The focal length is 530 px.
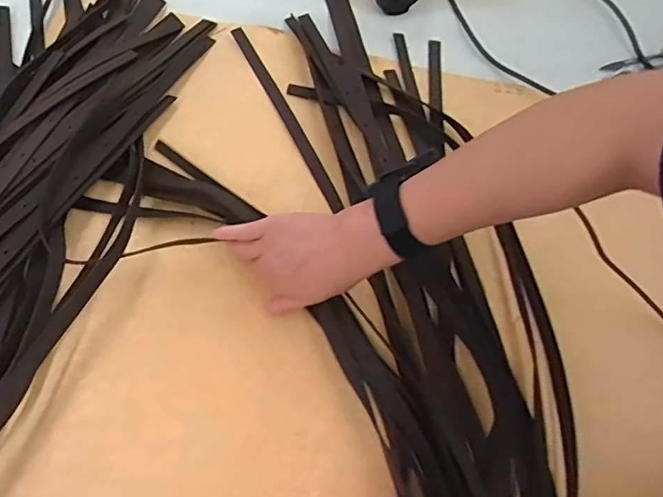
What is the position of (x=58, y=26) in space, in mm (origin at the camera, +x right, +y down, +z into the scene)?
(-351, -287, 604)

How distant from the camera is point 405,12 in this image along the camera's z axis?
697 mm

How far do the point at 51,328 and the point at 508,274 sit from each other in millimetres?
452

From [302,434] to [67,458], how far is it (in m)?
0.21

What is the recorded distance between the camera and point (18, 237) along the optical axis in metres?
0.47

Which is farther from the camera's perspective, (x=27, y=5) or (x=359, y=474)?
(x=27, y=5)

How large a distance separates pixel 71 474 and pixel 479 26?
681 mm

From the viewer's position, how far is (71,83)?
20.93 inches

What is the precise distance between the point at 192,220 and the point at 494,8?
489 mm

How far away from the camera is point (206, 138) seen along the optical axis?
0.59 meters

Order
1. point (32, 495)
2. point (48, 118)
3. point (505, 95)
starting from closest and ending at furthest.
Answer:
point (32, 495)
point (48, 118)
point (505, 95)

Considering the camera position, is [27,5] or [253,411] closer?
[253,411]

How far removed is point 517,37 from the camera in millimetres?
703

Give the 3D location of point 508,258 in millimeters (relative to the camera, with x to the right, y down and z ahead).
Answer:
(174, 6, 579)

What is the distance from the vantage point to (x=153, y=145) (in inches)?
22.03

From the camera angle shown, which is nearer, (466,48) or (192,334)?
(192,334)

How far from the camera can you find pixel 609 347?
0.56 meters

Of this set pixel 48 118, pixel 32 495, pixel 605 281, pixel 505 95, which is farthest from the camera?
pixel 505 95

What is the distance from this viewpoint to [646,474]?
0.53 m

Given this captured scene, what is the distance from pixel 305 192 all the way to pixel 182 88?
0.20 m

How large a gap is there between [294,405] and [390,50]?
17.59 inches

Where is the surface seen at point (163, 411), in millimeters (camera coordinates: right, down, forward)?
(-156, 147, 483)

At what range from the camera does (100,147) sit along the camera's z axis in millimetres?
523
